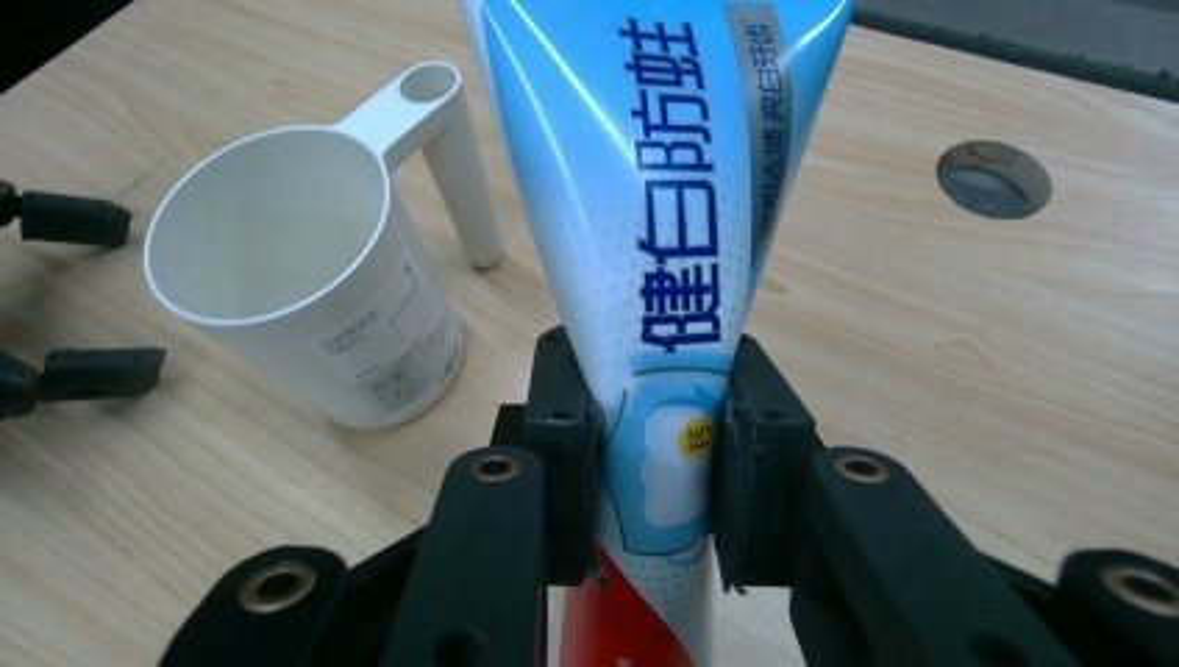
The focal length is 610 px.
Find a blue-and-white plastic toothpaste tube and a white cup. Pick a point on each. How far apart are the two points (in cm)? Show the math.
Blue-and-white plastic toothpaste tube: at (657, 93), depth ≈ 7.4 cm
White cup: at (287, 262), depth ≈ 22.3 cm
Difference across the image ≈ 12.0 cm
Depth difference = 22.3 - 7.4 = 14.9 cm
Straight-line distance = √(difference across the image² + depth difference²) = √(12.0² + 14.9²) = 19.1 cm
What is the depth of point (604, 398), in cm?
8.3
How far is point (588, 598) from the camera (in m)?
0.093
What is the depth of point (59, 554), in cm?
23.4
